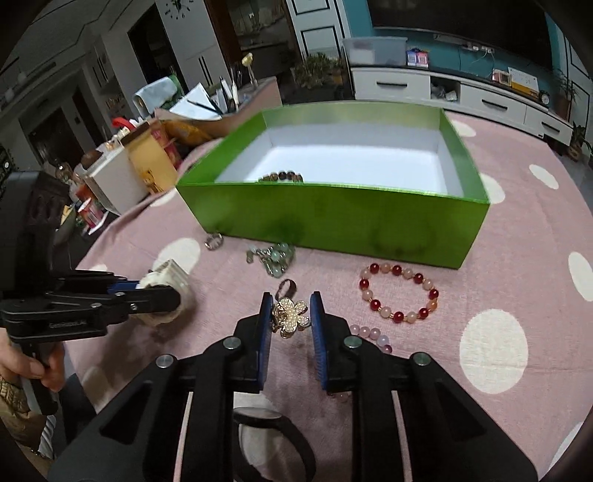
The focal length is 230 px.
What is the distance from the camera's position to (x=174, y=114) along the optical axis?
0.358 meters

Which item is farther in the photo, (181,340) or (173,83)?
(173,83)

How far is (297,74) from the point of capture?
5.166 ft

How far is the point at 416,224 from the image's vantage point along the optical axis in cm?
14.1

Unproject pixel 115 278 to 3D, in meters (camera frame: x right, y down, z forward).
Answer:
(-0.161, 0.034, 0.159)

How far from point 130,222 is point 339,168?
372mm

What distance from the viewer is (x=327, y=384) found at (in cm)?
6.6

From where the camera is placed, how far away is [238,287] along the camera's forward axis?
7.91 inches

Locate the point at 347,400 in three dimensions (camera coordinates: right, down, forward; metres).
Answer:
(0.035, 0.104, 0.119)

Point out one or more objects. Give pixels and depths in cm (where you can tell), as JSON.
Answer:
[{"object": "doorway", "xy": [48, 137]}, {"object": "long white drawer cabinet", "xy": [460, 95], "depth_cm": 105.5}, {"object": "gold flower charm", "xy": [290, 315], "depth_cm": 12.0}, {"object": "teal wall", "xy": [476, 57]}]

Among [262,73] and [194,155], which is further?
[262,73]

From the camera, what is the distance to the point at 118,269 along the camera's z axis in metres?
0.265

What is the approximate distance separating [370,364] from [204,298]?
0.575ft

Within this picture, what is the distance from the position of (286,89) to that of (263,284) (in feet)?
11.089

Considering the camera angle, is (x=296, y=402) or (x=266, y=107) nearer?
(x=296, y=402)

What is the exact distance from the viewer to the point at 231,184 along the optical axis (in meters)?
0.179

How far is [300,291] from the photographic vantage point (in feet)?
0.605

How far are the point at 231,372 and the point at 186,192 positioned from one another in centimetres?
19.4
